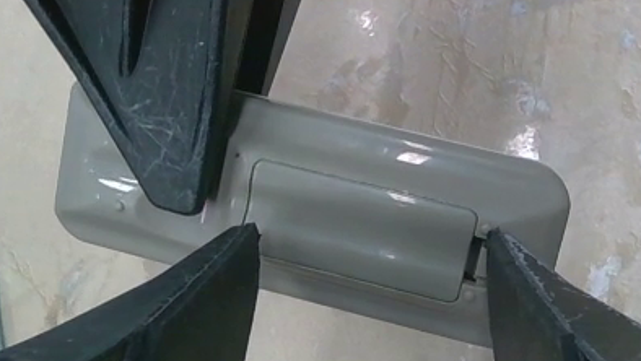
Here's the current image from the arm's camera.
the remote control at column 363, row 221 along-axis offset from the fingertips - 0.6 centimetres
